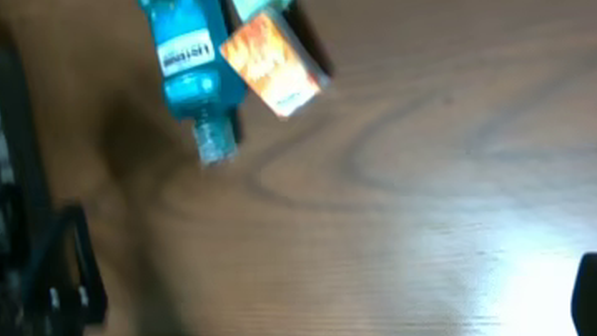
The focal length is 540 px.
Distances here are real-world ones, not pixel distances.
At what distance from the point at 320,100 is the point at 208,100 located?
0.088 metres

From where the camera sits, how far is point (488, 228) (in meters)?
0.389

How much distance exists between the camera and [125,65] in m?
0.507

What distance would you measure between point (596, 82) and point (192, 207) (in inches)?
13.53

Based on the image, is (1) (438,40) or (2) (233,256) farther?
(2) (233,256)

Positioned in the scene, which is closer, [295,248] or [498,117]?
[498,117]

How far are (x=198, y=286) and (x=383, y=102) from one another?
25.7 centimetres

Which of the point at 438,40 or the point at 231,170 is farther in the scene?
the point at 231,170

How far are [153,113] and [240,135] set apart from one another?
0.097 meters

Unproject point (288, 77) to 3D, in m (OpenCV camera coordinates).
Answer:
(-0.008, -0.067, 0.391)

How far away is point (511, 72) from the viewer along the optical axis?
357 millimetres

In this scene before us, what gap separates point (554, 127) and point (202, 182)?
0.963 feet

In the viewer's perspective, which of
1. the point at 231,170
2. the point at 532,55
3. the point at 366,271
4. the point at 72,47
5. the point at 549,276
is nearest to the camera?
the point at 532,55

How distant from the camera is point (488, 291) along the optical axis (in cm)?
39.9

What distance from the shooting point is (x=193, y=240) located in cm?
51.4

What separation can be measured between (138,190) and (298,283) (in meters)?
0.185

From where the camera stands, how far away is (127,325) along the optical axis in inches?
22.80

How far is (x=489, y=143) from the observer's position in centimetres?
37.5

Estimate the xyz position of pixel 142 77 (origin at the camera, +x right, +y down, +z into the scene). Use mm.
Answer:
(-148, -86, 501)

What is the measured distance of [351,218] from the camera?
43.6 cm

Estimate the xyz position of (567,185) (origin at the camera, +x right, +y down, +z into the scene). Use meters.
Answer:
(0.176, 0.011, 0.358)

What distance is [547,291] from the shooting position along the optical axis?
0.379 meters

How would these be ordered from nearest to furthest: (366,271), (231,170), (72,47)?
(366,271) → (231,170) → (72,47)
